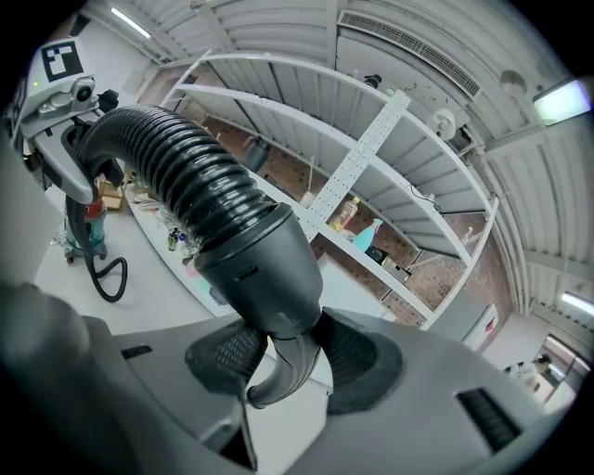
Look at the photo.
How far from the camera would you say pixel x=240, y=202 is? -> 65 millimeters
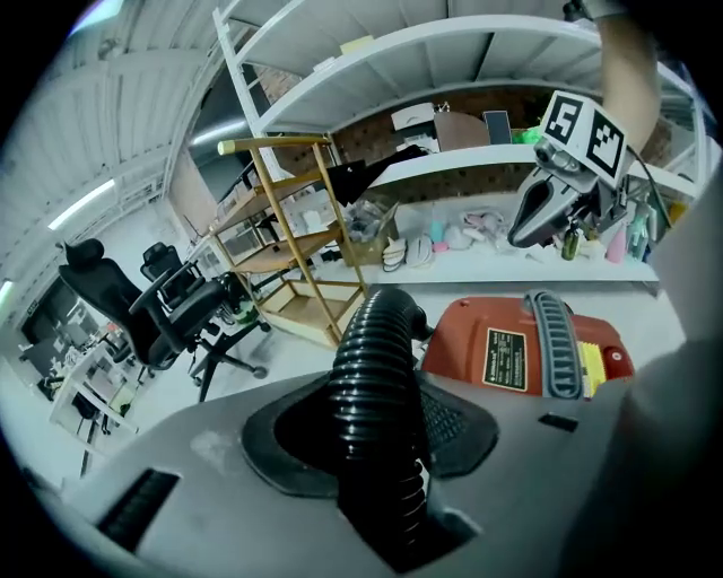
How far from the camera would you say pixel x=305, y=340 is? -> 862 millimeters
